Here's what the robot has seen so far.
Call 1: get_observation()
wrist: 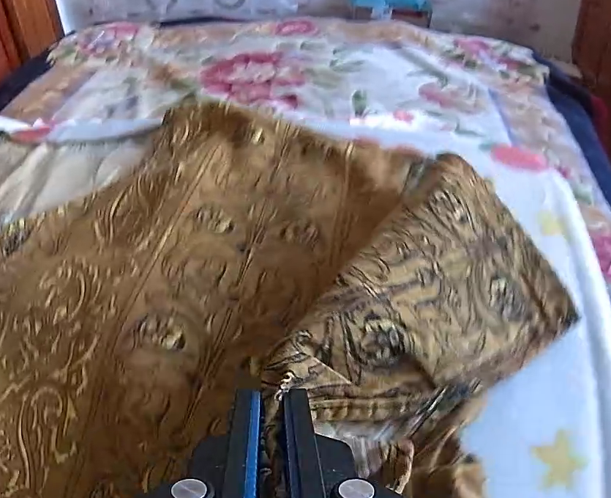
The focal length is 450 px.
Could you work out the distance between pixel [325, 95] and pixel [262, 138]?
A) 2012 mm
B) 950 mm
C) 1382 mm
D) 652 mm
D)
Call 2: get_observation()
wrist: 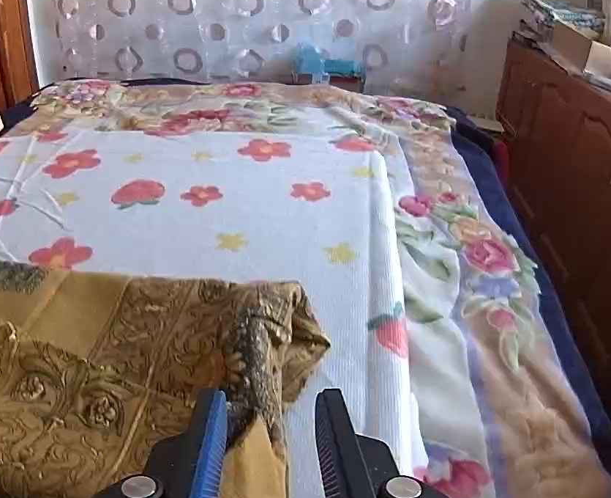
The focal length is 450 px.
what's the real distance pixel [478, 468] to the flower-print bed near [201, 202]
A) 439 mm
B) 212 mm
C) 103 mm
A)
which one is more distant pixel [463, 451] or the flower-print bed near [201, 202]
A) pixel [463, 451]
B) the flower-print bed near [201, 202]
A)
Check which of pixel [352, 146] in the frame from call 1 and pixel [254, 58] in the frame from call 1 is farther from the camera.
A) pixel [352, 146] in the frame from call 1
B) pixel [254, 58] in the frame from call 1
B)
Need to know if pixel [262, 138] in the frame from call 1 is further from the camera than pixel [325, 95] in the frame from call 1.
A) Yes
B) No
B)
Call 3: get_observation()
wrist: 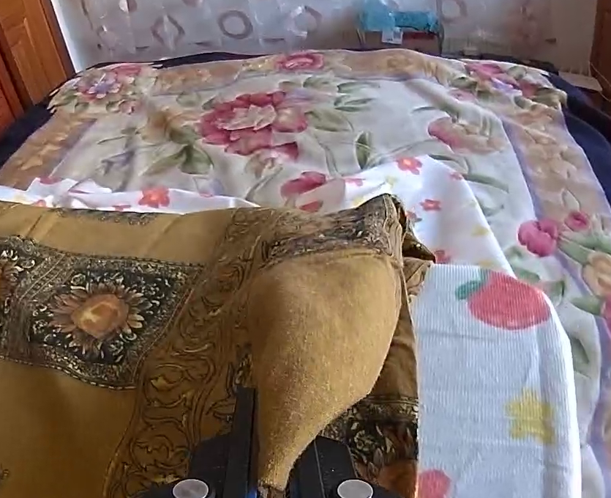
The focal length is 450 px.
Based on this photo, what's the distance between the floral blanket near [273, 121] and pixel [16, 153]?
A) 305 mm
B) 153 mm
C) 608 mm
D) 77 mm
C)
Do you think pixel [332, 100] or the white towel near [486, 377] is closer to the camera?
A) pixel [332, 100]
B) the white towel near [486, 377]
B)
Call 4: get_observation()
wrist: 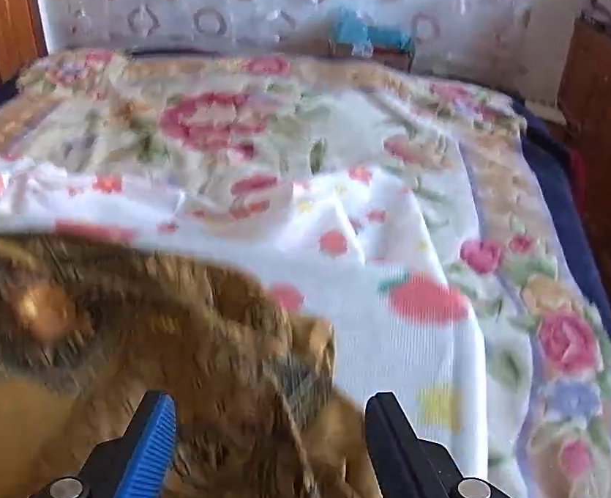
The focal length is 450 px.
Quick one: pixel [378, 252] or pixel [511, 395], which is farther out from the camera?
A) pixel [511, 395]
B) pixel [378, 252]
B)
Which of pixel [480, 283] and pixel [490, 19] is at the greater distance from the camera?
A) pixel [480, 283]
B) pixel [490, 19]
B)
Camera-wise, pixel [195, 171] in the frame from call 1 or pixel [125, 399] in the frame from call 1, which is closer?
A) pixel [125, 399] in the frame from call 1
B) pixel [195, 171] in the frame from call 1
A)
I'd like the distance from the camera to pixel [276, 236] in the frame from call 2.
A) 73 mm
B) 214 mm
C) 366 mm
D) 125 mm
C)
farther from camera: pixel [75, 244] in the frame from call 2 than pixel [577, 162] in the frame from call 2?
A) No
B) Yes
A)
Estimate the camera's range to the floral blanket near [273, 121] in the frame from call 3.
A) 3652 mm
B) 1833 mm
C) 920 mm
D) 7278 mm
C)
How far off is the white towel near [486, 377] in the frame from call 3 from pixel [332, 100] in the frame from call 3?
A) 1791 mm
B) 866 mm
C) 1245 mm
B)
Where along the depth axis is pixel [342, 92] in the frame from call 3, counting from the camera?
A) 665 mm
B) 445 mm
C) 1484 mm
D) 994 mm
D)
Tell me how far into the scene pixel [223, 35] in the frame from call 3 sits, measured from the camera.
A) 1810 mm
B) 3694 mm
A)
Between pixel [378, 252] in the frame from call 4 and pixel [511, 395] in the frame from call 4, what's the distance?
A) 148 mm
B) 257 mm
B)
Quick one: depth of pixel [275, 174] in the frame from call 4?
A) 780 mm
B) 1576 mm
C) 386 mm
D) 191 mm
A)
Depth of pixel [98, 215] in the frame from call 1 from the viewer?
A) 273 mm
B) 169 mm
A)
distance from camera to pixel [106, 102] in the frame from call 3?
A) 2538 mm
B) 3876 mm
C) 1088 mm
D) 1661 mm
C)
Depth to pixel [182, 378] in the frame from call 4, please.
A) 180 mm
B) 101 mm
A)
